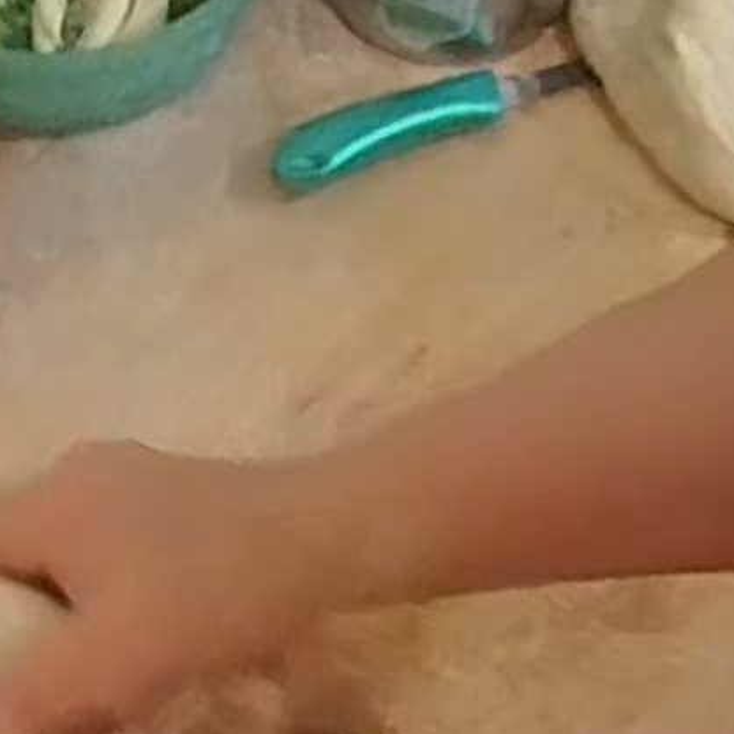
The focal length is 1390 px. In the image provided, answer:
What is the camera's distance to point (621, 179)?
0.717m

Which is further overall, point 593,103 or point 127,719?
point 593,103

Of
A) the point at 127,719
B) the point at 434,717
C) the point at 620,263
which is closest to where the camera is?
the point at 127,719

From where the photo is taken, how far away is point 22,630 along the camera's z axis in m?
0.396

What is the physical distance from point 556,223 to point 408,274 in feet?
0.279

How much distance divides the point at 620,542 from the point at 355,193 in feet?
1.021

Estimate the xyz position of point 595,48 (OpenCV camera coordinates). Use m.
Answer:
(0.118, -0.166, 0.734)

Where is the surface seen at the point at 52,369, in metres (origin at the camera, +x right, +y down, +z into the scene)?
(-0.141, 0.002, 0.616)

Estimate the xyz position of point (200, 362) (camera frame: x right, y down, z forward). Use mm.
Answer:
(-75, -2, 628)

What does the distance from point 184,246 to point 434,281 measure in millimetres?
121

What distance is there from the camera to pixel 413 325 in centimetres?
65.2

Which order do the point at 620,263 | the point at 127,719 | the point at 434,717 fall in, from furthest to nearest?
the point at 620,263
the point at 434,717
the point at 127,719

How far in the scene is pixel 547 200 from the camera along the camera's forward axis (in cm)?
70.9

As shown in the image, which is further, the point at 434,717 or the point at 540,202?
the point at 540,202

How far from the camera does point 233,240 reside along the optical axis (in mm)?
675

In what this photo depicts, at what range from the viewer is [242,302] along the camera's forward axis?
65.4 centimetres

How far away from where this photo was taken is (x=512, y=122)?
0.713 meters

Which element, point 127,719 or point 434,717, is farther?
point 434,717

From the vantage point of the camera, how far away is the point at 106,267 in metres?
0.653

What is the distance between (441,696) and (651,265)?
0.807ft

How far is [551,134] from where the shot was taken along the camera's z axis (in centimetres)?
71.7

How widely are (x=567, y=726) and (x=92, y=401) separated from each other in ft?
0.768

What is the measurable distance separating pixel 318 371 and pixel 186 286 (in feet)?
0.258
